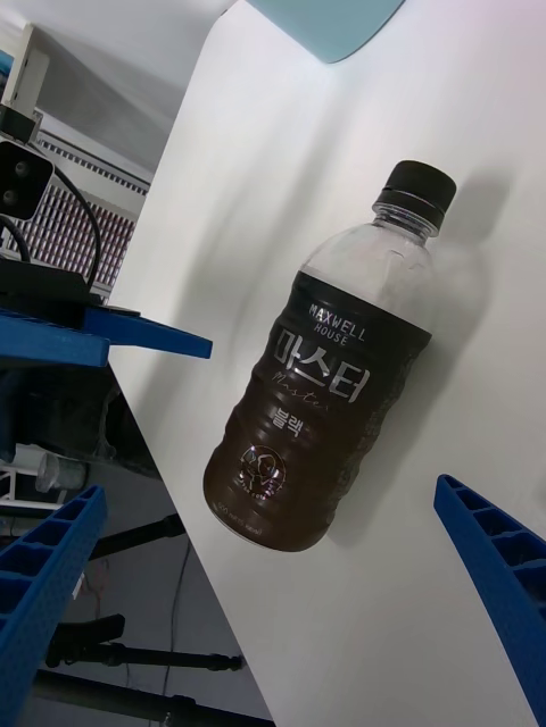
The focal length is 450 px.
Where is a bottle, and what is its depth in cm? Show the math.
Location: (352, 329)
Opposite edges: (247, 539), (433, 168)
Span in the image = sqrt((433 - 247)^2 + (539 - 168)^2) = 415 px
True span ≈ 18.2 cm
Depth = focal length * true span / span in the image = 450 * 18.2 / 415 = 19.7 cm
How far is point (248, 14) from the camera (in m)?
0.623
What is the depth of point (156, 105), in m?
1.436
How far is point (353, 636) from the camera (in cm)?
21.0
